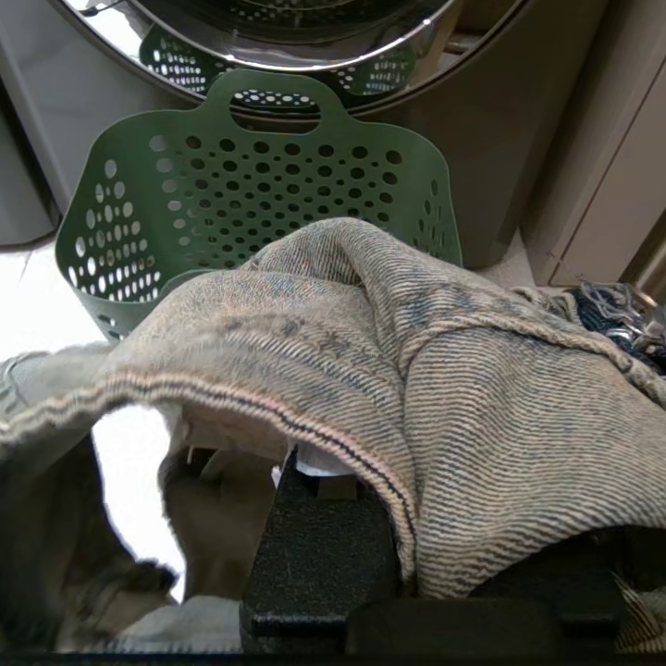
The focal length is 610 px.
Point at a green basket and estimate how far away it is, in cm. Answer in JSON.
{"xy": [200, 188], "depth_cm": 73.8}
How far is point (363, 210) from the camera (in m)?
0.763
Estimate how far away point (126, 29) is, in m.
0.602
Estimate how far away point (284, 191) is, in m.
0.742
